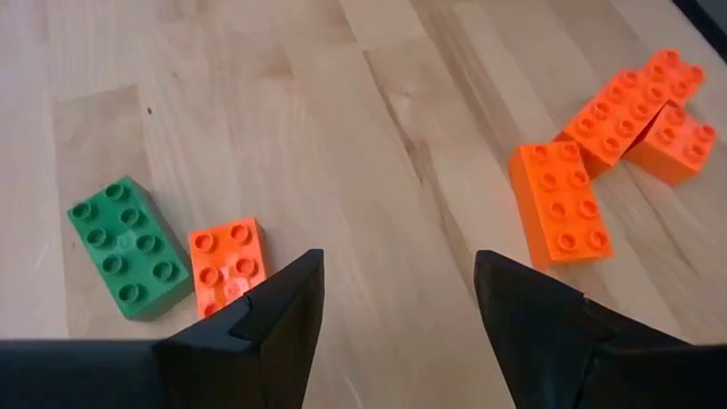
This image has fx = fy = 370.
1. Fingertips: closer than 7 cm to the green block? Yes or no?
No
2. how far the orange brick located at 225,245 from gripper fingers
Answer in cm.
9.6 cm
